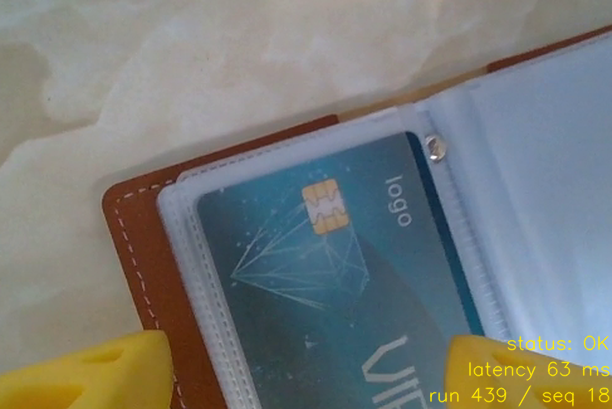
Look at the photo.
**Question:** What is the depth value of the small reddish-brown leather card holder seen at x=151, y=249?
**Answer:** 4.3 in.

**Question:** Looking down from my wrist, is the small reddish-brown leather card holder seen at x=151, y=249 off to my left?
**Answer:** yes

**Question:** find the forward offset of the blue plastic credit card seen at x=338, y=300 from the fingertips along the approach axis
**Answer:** Approximately 0.7 in.

